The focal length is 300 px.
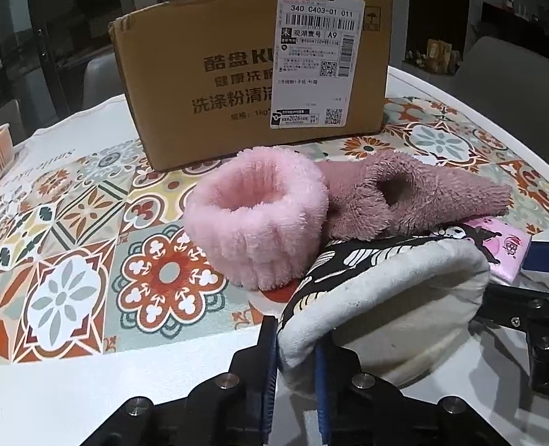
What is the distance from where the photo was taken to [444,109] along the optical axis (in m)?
0.348

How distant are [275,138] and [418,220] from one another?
6.64 inches

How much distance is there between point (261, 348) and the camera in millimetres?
94

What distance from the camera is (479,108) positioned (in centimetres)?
39.5

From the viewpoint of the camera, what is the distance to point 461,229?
137 mm

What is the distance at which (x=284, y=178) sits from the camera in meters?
0.157

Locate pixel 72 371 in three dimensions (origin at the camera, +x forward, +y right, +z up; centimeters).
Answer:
(12.6, -11.9, -8.1)

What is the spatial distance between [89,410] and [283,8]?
29.0 centimetres

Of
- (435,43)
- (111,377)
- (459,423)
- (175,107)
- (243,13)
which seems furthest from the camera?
(435,43)

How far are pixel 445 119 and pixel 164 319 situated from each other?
0.378 meters

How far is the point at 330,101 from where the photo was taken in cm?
24.9

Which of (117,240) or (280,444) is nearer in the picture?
(280,444)

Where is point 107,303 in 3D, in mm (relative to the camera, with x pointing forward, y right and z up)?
(160, -106, -48)

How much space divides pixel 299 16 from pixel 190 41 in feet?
0.280

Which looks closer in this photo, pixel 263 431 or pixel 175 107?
pixel 263 431

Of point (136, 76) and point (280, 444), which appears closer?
point (280, 444)

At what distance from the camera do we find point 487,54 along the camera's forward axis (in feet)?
1.193

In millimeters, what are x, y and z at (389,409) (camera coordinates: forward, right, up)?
(61, 29, -47)

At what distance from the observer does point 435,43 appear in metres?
1.761

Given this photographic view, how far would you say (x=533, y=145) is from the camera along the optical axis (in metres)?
0.297

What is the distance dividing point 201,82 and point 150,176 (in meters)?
0.101

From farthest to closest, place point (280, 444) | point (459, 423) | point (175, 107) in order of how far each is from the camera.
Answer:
point (175, 107) > point (280, 444) > point (459, 423)

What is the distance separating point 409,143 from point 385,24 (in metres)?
0.123
